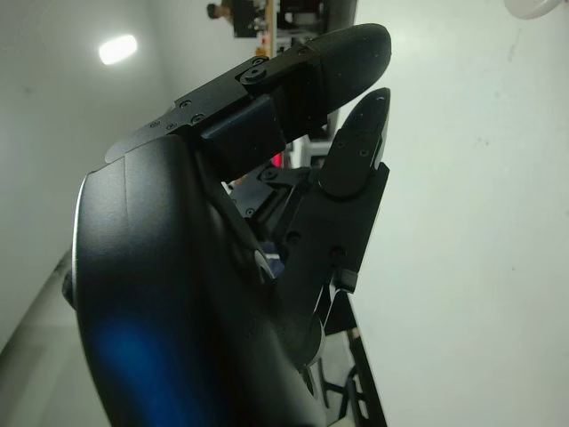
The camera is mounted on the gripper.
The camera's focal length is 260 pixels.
Q: Of the point at 68,181 and the point at 400,411, is the latter farther from the camera?
A: nope
Q: Which lies at the greater depth: the point at 480,342 or the point at 89,142?
A: point at 89,142
Q: How big is the depth gap between the point at 282,37 and the point at 471,334? [centimetres] Just the number.
A: 292
